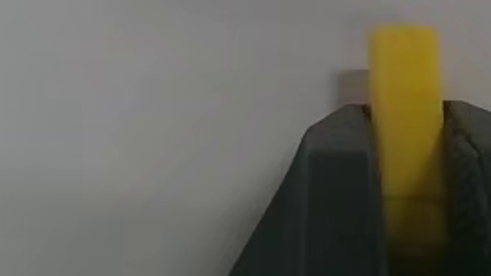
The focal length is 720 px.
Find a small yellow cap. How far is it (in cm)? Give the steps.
Pixel: (406, 92)
Edge pixels: (403, 22), (408, 262)
Span in pixels = sqrt((408 - 403)^2 + (262 - 22)^2) = 240 px
Physical span ≈ 3.1 cm
Distance = focal length * physical span / span in pixels = 720 * 3.1 / 240 = 9.3 cm
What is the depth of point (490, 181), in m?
0.072
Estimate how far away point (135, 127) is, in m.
0.101
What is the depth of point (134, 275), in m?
0.089
